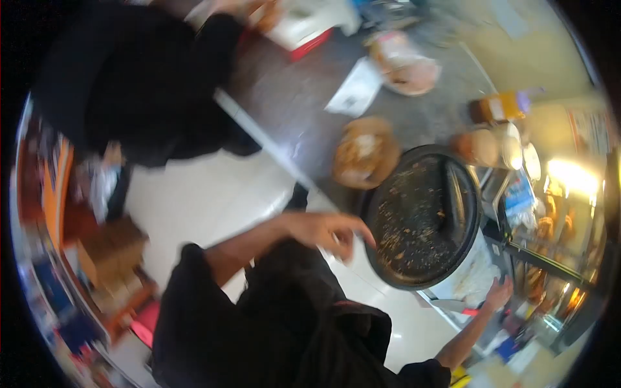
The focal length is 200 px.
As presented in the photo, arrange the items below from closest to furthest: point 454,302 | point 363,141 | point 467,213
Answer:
point 363,141, point 467,213, point 454,302

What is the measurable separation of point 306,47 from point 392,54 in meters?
0.217

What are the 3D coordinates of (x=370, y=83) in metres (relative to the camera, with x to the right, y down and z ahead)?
(0.132, -0.274, 0.411)

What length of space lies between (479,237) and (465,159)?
0.362 meters

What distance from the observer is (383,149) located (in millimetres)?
406

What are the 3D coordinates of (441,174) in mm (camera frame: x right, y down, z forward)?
(315, -56, 427)

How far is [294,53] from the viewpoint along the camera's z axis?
0.402m

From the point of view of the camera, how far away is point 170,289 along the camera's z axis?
23.2cm

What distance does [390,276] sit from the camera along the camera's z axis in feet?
1.440

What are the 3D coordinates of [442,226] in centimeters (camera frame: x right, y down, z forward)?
(34.1, 7.9, 45.4)

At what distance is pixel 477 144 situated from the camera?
14.17 inches

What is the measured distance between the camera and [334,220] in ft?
0.965

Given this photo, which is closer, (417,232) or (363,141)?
(363,141)

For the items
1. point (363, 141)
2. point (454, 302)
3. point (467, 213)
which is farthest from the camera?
point (454, 302)

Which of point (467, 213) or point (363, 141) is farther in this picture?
point (467, 213)

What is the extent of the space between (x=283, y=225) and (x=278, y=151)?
0.221 meters

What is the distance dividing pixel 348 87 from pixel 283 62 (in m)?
0.173

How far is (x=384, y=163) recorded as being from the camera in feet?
1.341

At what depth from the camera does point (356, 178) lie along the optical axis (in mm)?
413

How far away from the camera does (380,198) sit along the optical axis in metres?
0.412

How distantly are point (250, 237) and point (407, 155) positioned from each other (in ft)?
1.206

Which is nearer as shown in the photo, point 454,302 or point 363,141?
point 363,141

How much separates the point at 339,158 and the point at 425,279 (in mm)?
408
